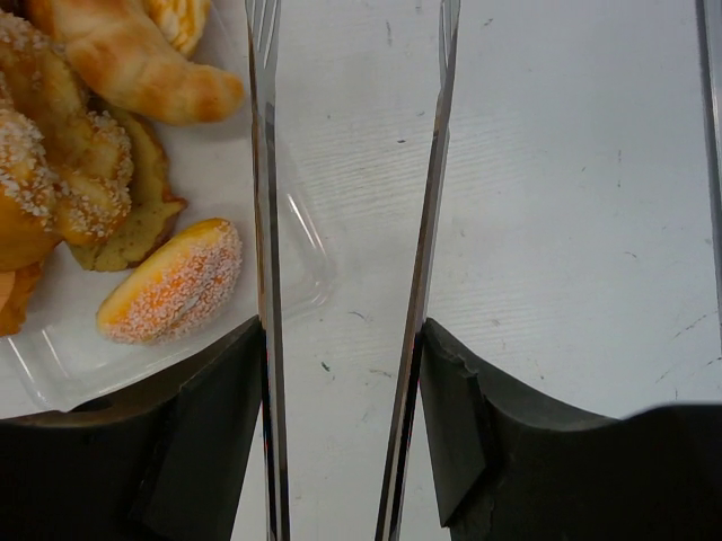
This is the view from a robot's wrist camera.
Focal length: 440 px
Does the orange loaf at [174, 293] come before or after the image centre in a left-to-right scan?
Before

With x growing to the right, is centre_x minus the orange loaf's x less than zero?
No

